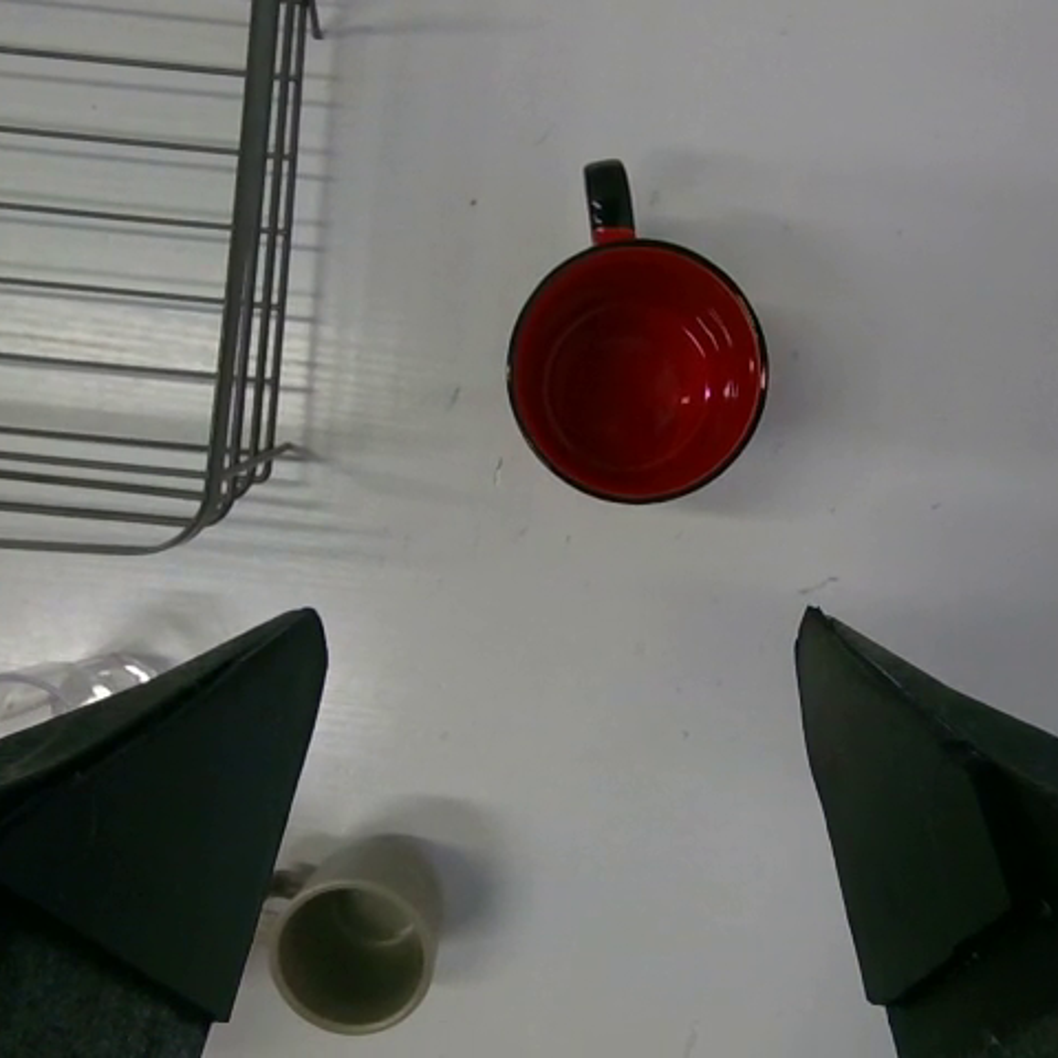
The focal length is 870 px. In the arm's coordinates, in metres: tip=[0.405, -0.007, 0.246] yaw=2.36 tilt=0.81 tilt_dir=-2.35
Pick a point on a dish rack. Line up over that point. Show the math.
Dish rack: pixel (78, 258)
Where the gripper would land: (583, 531)
Offset right in the image ≈ -0.217 m
Offset up in the image ≈ 0.119 m
Image right, in the arm's axes = (cos(yaw), sin(yaw)) = (cos(2.36), sin(2.36)) = (-0.710, 0.704)
Image up, in the arm's axes = (-sin(yaw), cos(yaw)) = (-0.704, -0.710)
Move = offset right × image right + offset up × image up = -0.217 × (-0.710, 0.704) + 0.119 × (-0.704, -0.710) = (0.070, -0.237) m
Target = tip + move = (0.405, -0.007) + (0.070, -0.237) = (0.475, -0.244) m
Length of the move = √(0.070² + (-0.237)²) = 0.247 m
Lined up to begin with (within 0.02 m)? 0.247 ≥ 0.02, so no
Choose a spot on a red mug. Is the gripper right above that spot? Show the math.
Red mug: pixel (638, 358)
Where the gripper would land: (583, 531)
Offset right in the image ≈ 0.024 m
Offset up in the image ≈ 0.074 m
Image right, in the arm's axes = (cos(yaw), sin(yaw)) = (cos(2.36), sin(2.36)) = (-0.710, 0.704)
Image up, in the arm's axes = (-sin(yaw), cos(yaw)) = (-0.704, -0.710)
Move = offset right × image right + offset up × image up = 0.024 × (-0.710, 0.704) + 0.074 × (-0.704, -0.710) = (-0.069, -0.036) m
Target = tip + move = (0.405, -0.007) + (-0.069, -0.036) = (0.336, -0.043) m
Length of the move = √((-0.069)² + (-0.036)²) = 0.078 m
Lined up (within 0.02 m)? 0.078 ≥ 0.02, so no
